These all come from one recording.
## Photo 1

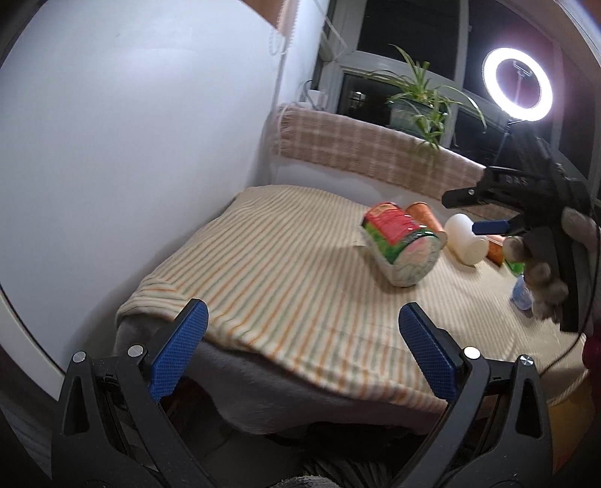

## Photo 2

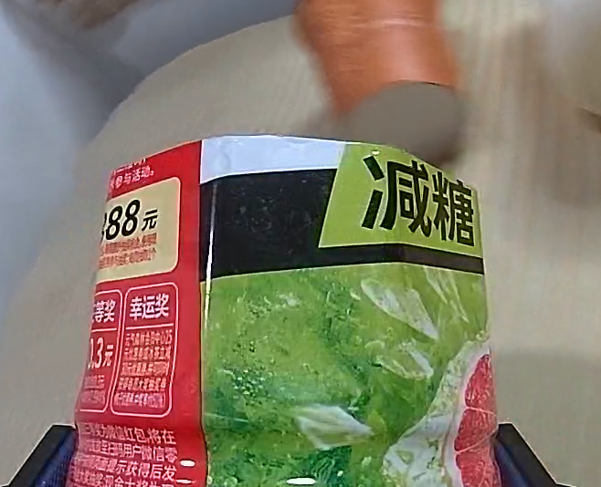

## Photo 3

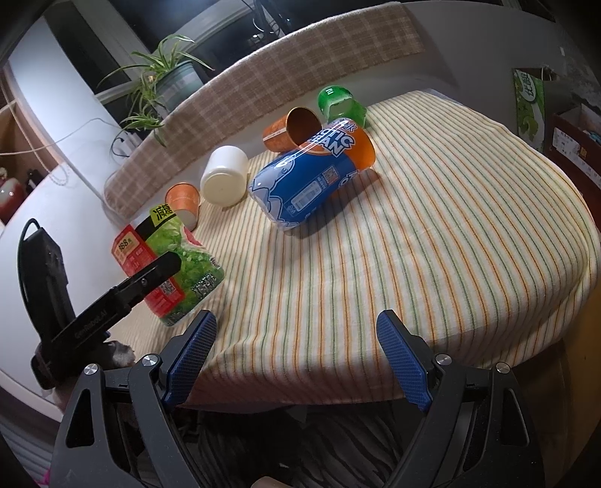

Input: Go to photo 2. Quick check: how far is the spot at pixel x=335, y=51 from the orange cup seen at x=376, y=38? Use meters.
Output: Roughly 0.018 m
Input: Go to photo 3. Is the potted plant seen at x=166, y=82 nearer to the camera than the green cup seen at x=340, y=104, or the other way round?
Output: The green cup
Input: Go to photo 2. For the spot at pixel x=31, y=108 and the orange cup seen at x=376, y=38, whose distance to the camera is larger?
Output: The spot at pixel x=31, y=108
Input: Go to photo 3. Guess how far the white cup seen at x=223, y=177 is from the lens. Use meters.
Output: Roughly 0.302 m
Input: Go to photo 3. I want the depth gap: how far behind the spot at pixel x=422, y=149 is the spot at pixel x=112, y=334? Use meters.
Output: Roughly 0.105 m
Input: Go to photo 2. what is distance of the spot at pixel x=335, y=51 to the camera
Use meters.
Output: Roughly 0.214 m
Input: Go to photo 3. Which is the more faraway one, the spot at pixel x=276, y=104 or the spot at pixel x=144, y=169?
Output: The spot at pixel x=144, y=169
